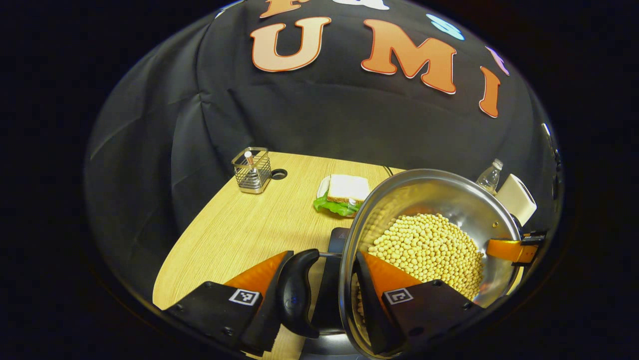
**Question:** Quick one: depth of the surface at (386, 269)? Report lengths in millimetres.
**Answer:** 89 mm

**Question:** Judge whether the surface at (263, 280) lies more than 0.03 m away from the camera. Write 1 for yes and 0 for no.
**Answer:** 1

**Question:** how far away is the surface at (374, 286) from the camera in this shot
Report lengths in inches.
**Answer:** 2.8 in

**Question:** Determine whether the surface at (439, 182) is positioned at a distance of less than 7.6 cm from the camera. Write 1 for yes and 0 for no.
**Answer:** 0

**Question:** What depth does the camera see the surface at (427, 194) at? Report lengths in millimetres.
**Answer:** 172 mm

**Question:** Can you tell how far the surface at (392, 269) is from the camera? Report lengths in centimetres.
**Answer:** 8.7 cm

